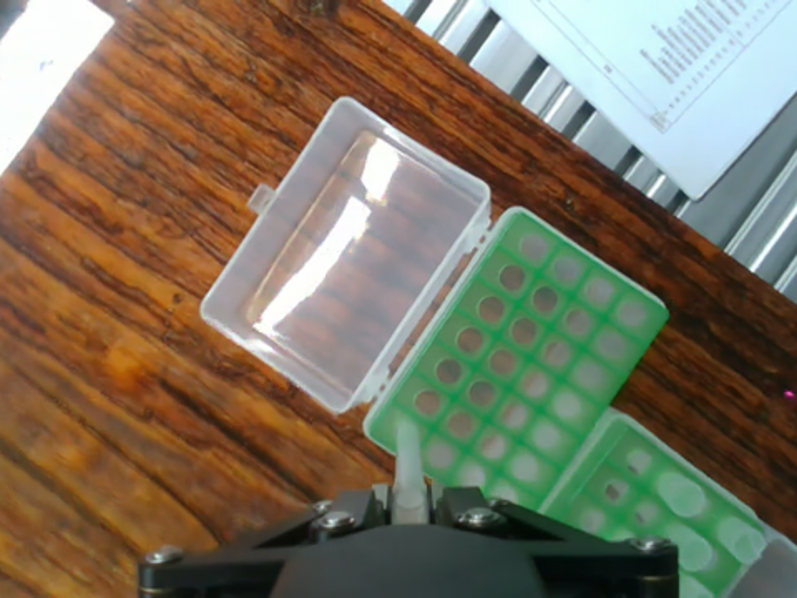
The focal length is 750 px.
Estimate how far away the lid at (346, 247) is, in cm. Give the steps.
Real size ≈ 15.5 cm
Edge pixels: (269, 362), (416, 143)
Size in pixels = √((416 − 269)² + (362 − 143)²) = 264 px
Depth = focal length × real size ÷ size in pixels = 750 × 15.5 ÷ 264 = 44.0 cm
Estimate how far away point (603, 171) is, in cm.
46.3
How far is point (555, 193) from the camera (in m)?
0.463
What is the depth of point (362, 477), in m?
0.466
